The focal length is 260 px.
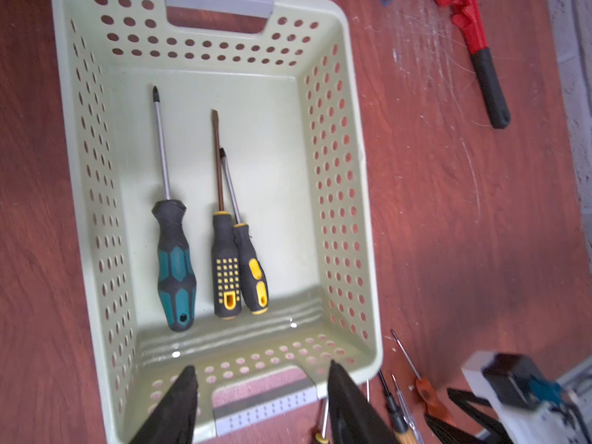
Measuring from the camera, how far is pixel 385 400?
33.6 centimetres

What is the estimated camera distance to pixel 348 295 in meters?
0.26

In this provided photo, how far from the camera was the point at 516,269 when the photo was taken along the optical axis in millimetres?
444

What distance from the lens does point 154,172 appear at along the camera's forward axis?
0.765 feet

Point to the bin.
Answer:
[361,149]

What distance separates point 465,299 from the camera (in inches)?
15.63

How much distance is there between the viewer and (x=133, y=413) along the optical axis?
17.5 cm

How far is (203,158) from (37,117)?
14.1cm

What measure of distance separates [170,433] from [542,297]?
0.59 metres

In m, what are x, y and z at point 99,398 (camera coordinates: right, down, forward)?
(-0.177, 0.149, 0.212)

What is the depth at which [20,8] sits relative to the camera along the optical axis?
196mm

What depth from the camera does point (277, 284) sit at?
0.28 meters

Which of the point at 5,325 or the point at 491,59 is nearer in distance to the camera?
the point at 5,325

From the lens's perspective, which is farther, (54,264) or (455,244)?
(455,244)

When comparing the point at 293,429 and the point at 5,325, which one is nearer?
the point at 5,325

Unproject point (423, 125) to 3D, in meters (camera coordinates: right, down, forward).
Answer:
(0.169, -0.121, 0.372)

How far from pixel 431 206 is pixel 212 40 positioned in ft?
1.06

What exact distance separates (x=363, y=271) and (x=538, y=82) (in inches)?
19.19
